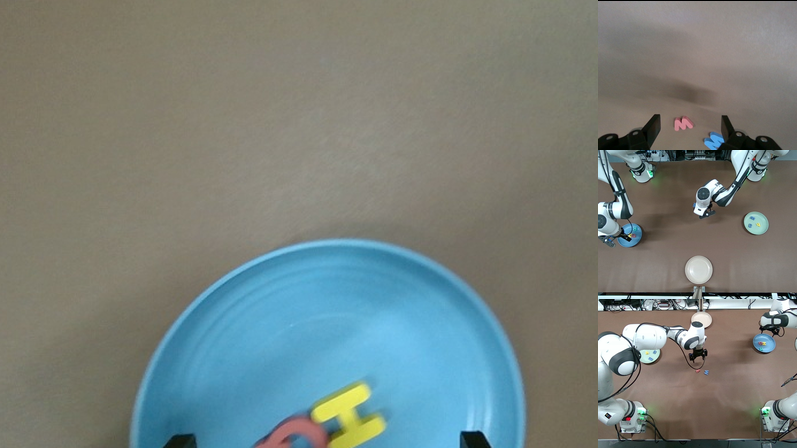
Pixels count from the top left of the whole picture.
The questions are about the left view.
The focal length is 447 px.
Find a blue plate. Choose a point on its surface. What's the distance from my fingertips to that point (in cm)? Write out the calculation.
Where the fingertips would meet: at (329, 438), depth ~ 16.4 cm
Blue plate: at (218, 344), depth ~ 22.5 cm
Ahead = object depth - fingertip depth = 22.5 - 16.4 = 6.1 cm
Right of the fingertips ~ -6.0 cm
Down from the fingertips ~ -2.5 cm
Straight-line distance = sqrt(ahead**2 + right**2 + down**2) = sqrt(6.1**2 + (-6.0)**2 + (-2.5)**2) = 8.9 cm
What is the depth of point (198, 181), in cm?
22.9
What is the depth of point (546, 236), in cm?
26.3
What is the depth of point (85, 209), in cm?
22.0
